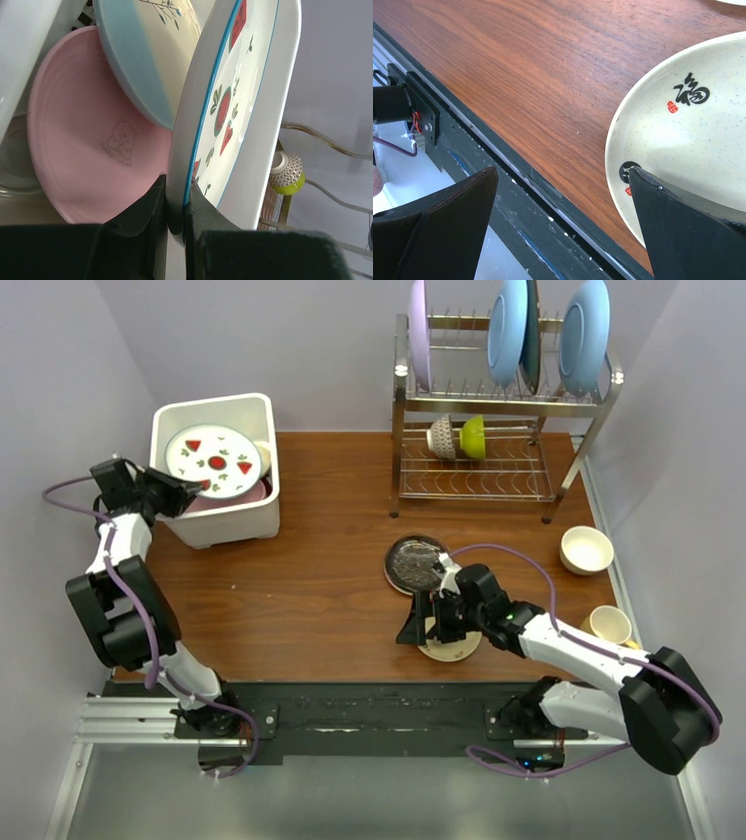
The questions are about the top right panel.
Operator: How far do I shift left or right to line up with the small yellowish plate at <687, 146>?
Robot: Right by 0.080 m.
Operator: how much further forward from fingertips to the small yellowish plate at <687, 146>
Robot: 0.009 m.
